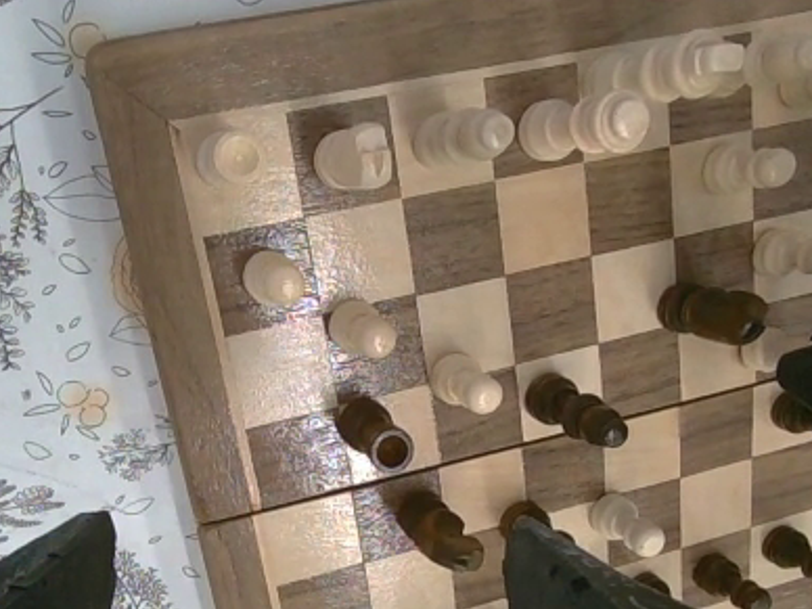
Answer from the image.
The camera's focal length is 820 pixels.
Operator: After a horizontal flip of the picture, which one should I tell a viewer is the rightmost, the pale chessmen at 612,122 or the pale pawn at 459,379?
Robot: the pale pawn
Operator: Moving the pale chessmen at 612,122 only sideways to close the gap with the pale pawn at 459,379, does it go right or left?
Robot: left
